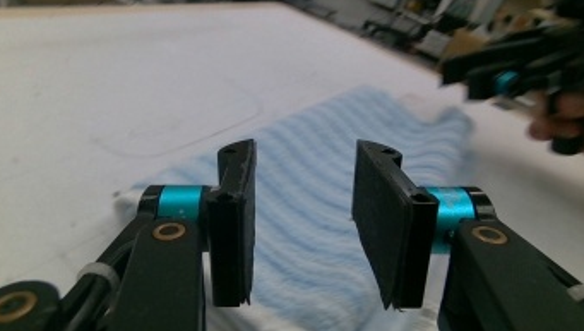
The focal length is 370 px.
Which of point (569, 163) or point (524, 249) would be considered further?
point (569, 163)

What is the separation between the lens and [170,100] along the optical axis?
0.281 metres

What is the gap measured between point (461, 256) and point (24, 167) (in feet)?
0.674

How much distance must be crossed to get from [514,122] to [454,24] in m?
3.393

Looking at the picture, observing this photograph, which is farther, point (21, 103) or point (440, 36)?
point (440, 36)

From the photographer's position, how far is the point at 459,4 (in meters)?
3.413

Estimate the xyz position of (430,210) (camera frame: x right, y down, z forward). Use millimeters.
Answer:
(27, 9, 74)

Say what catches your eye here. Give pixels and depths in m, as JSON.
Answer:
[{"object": "towel", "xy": [317, 206], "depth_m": 0.230}]

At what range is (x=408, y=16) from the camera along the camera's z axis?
3780 mm

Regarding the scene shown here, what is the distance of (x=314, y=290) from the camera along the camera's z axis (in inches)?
6.71

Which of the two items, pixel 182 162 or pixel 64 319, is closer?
pixel 64 319

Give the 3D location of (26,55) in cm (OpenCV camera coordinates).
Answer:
(-20.6, -8.5, 27.2)

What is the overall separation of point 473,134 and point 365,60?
0.183 m

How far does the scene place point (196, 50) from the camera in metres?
0.375

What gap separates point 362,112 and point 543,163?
213 mm

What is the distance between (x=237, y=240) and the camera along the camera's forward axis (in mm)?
73

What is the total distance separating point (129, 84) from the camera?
282 mm

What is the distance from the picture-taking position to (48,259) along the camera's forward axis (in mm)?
149
